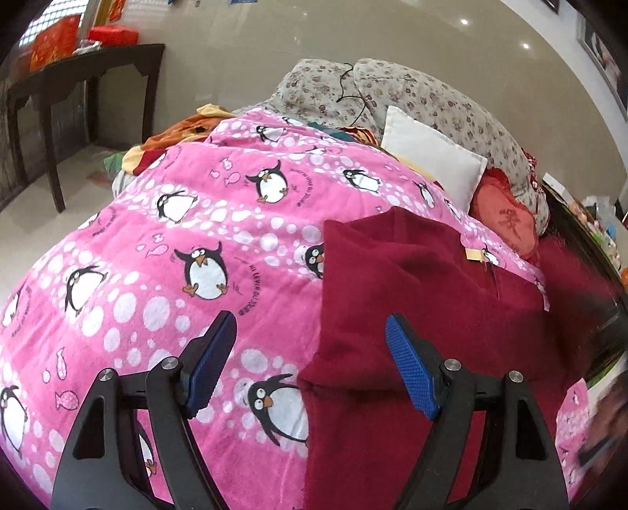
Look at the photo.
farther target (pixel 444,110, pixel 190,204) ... Pixel 444,110
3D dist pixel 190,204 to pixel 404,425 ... 29.5 cm
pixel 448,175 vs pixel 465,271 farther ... Pixel 448,175
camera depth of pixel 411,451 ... 12.8 cm
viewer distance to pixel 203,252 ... 17.9 cm
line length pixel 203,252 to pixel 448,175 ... 73.9 cm
